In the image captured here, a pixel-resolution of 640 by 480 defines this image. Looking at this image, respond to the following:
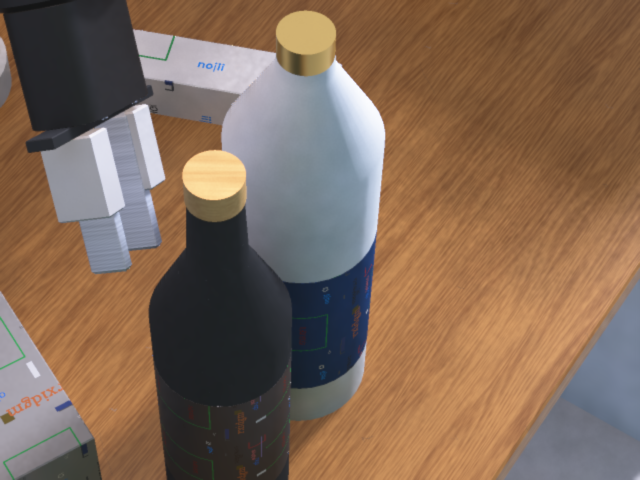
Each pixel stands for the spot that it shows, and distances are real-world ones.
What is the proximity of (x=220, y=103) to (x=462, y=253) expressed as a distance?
205 mm

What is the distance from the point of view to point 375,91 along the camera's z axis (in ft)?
3.880

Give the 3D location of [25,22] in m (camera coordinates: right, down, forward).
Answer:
(-0.142, -0.105, 0.766)

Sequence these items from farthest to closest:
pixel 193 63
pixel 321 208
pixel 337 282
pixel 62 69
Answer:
pixel 193 63 > pixel 337 282 > pixel 321 208 > pixel 62 69

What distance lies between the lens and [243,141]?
83.1 cm

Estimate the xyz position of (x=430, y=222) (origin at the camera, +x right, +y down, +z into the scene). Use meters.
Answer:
(0.077, -0.012, 1.112)

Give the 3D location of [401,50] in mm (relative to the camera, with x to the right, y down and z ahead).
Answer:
(62, -144, 1208)

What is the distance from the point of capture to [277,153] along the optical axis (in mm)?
819

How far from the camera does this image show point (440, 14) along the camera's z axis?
1231 millimetres

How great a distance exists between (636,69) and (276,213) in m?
0.461

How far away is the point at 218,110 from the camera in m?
1.146

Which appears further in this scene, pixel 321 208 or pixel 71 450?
pixel 71 450

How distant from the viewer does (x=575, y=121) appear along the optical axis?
117.0cm

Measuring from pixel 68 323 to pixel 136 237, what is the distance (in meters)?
0.229

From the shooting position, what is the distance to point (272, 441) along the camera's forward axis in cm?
90.4

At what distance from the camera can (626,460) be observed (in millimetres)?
1902

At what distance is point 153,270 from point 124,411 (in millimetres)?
111

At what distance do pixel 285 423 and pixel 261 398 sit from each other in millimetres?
61

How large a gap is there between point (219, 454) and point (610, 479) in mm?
1086

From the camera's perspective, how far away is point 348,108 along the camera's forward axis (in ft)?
2.688

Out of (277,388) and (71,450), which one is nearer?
(277,388)

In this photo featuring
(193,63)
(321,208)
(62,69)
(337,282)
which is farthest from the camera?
(193,63)
